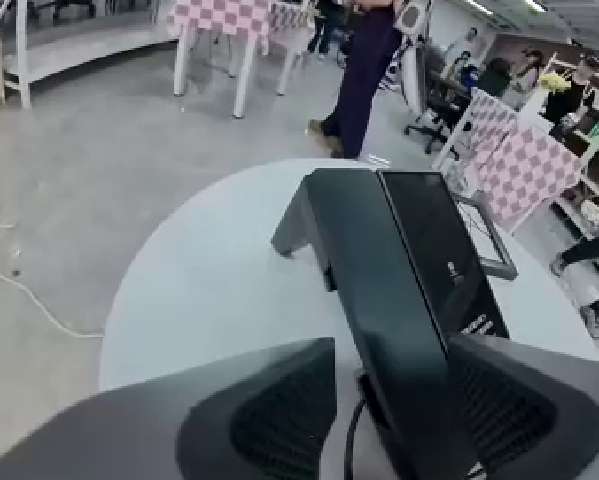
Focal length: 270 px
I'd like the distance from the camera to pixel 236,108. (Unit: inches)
66.7 inches
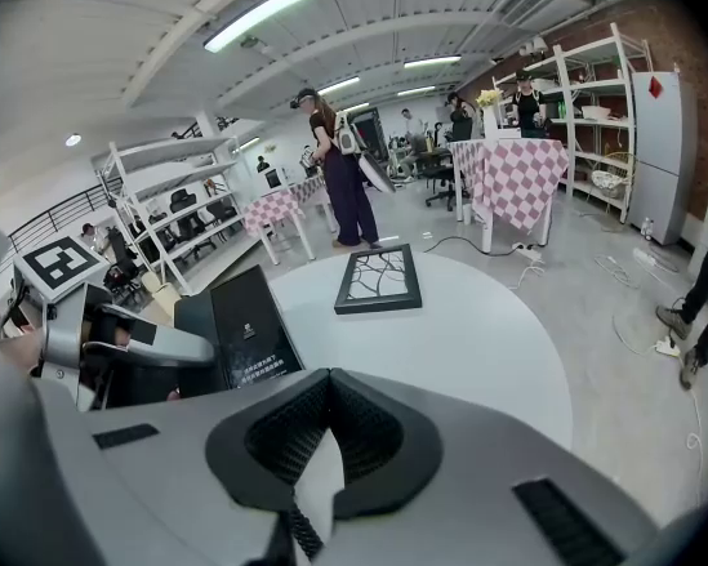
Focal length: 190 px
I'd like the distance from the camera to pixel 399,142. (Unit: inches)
185.9 inches
